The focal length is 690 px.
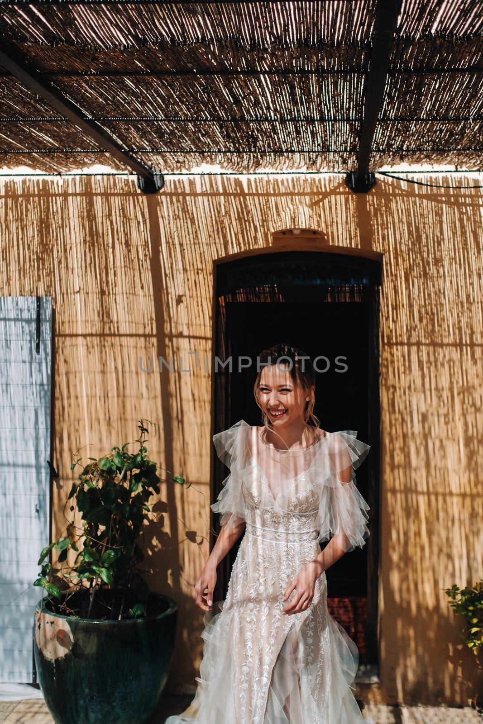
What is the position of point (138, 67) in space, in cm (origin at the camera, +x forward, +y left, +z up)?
(299, 45, 128)

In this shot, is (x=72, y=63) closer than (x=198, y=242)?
Yes

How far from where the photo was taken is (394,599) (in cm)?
400

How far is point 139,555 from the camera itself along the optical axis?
3885 mm

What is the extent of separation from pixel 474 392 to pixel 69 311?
2476 mm

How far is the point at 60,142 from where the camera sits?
3.77m

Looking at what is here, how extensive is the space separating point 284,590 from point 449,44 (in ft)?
7.62

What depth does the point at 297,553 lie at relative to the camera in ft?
9.46

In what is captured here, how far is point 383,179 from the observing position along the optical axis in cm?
413

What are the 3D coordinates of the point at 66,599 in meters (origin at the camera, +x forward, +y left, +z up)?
(3.75, 0.95, -1.29)

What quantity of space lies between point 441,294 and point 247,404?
140 centimetres

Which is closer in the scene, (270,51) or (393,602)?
(270,51)

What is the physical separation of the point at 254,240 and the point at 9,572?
2488 mm

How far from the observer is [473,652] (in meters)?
3.95

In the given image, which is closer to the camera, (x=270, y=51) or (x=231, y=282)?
(x=270, y=51)

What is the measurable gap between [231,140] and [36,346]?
170 cm

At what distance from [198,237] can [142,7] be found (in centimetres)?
174

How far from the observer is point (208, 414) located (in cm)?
413

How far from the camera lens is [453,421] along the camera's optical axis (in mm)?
4035

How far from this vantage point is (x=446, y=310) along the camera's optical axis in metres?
4.07

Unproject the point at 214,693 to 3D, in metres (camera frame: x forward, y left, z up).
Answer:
(3.03, 0.12, -1.46)
